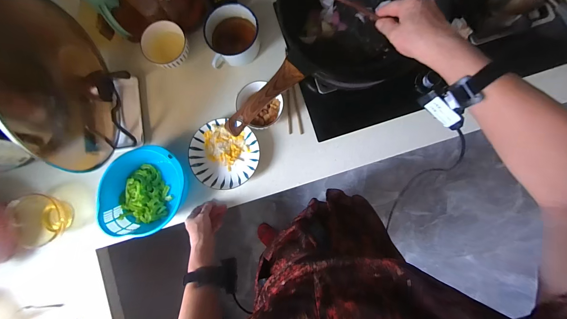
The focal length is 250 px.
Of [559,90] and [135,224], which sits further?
[559,90]

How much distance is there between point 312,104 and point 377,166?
89.3 cm

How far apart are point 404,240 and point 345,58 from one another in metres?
1.21

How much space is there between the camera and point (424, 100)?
1.225 feet

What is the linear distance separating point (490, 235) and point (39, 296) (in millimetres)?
2067

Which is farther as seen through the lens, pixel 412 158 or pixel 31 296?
pixel 412 158

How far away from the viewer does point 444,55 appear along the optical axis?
325mm

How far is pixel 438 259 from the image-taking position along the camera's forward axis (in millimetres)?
1429

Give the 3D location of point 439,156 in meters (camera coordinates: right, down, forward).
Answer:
(0.926, -0.019, 1.471)

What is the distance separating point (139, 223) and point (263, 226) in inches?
36.18

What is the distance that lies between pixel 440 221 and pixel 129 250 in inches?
59.80

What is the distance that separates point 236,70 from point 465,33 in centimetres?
60.5

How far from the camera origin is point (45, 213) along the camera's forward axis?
0.68 m

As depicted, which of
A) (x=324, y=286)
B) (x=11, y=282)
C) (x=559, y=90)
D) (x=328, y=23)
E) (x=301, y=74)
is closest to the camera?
(x=324, y=286)

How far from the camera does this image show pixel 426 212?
142.7 centimetres

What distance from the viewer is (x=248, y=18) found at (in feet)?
2.09

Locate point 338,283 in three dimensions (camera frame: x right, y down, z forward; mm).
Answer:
(68, 152, 306)

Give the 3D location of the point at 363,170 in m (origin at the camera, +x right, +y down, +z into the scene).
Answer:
(0.465, 0.065, 1.446)

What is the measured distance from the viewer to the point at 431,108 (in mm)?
370

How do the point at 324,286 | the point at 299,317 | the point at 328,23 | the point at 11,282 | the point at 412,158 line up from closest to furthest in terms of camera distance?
the point at 299,317 → the point at 324,286 → the point at 328,23 → the point at 11,282 → the point at 412,158

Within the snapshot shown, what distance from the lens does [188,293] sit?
0.49m

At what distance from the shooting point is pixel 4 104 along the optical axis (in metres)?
0.57

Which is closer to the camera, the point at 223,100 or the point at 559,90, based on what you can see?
the point at 223,100
